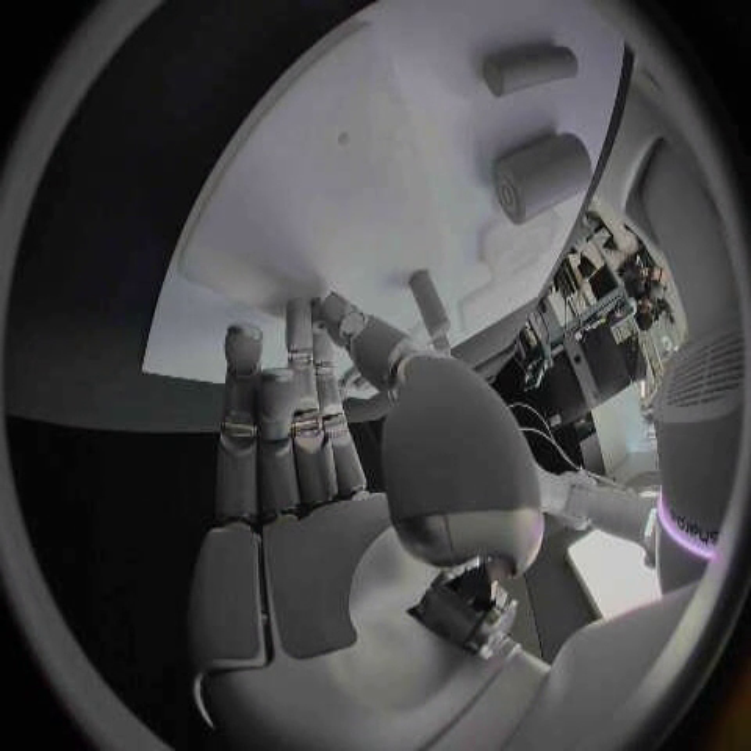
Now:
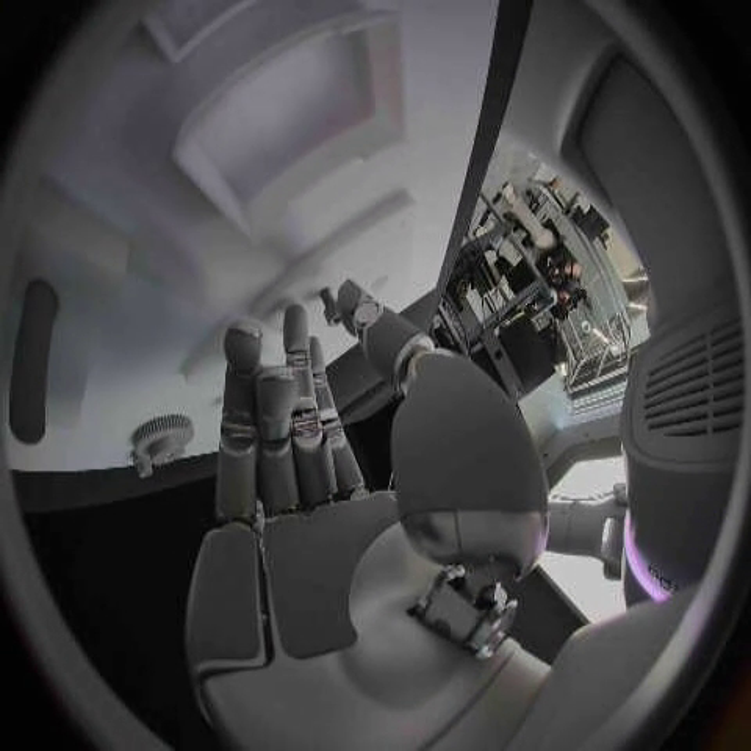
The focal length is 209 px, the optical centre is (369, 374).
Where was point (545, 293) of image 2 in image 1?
[625, 301]
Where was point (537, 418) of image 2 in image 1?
[611, 433]
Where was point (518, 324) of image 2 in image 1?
[598, 331]
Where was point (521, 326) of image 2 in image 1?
[601, 333]
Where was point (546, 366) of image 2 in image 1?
[623, 378]
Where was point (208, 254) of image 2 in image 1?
[465, 278]
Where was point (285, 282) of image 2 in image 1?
[478, 293]
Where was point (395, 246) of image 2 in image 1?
[525, 278]
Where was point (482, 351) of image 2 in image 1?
[563, 354]
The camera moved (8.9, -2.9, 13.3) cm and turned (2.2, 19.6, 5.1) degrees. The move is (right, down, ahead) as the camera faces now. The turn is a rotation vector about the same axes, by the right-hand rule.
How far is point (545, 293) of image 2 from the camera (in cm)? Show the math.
In image 1: (625, 301)
Lens distortion: too large to triangulate
Depth ≈ 92.4 cm
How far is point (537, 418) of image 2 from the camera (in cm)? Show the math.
In image 1: (611, 433)
Lens distortion: too large to triangulate
Depth ≈ 282.3 cm
